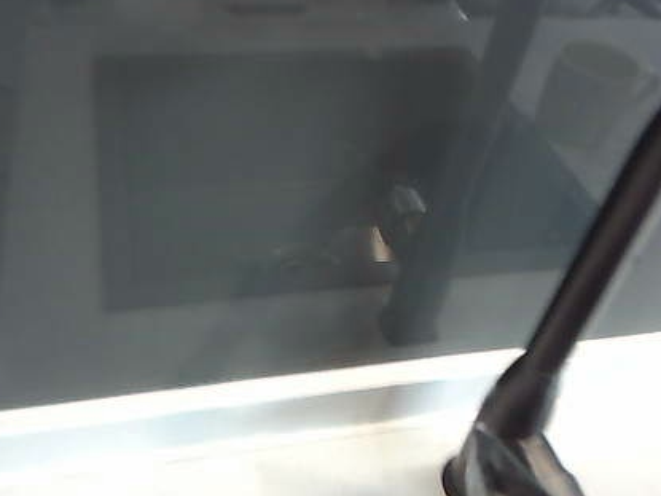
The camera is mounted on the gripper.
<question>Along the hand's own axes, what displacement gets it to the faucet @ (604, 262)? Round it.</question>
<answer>6 inches to the right, 5 inches down, 8 inches forward</answer>
